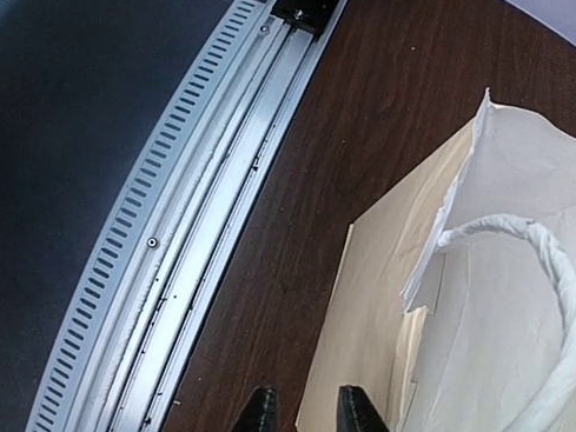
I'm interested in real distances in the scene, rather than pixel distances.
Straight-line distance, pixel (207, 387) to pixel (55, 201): 9 inches.
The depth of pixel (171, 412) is 13 inches.
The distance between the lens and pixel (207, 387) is 14 inches.
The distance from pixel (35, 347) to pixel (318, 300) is 11 inches.
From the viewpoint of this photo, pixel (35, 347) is 13 inches away.
